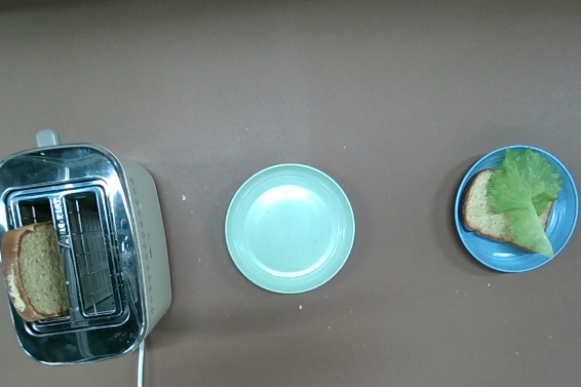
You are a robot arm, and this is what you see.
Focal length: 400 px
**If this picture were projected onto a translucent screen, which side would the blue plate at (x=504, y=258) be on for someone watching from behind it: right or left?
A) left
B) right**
A

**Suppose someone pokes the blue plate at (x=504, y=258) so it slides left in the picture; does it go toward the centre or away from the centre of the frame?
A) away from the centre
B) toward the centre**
B

